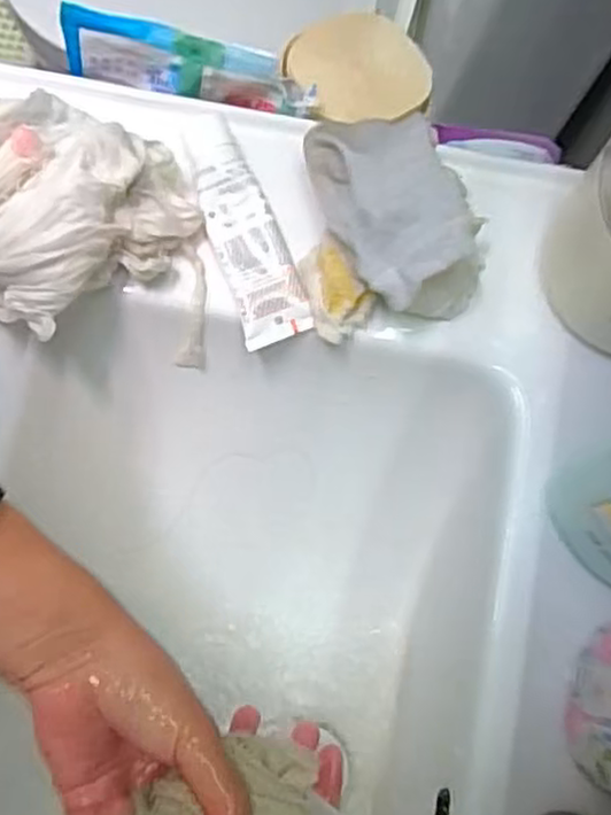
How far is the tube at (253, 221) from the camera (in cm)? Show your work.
Edges: (216, 120), (293, 339)
Physical span ≈ 13.7 cm
Apparent span = √((293 - 216)² + (339 - 120)²) = 232 px
Focal length ≈ 780 px
Distance from the camera = focal length × physical span / apparent span = 780 × 13.7 / 232 = 46.1 cm
